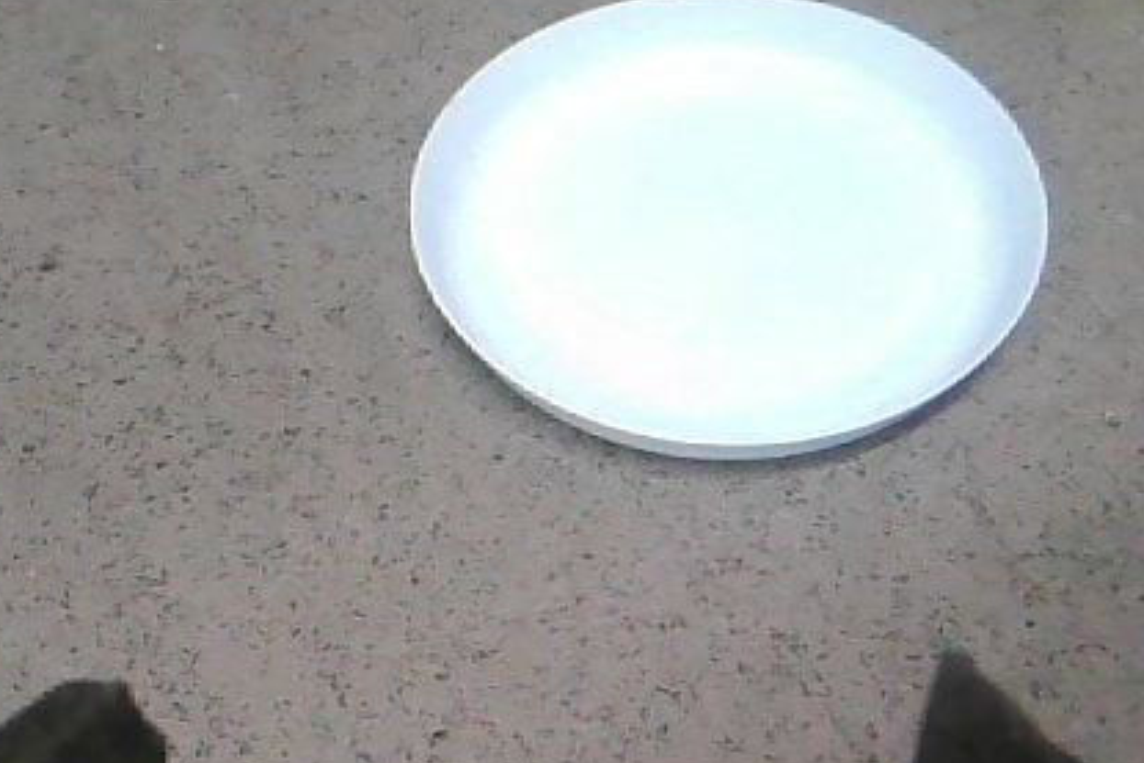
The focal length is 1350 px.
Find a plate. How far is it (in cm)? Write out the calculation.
Pixel: (726, 221)
Edge pixels: (412, 224), (1046, 224)
Apparent size = 1046 - 412 = 634 px
Real size ≈ 18.0 cm
Distance = focal length · real size / apparent size = 1350 · 18.0 / 634 = 38.3 cm
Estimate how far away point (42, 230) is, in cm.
42.5
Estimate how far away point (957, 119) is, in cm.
41.4
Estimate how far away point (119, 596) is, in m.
0.349
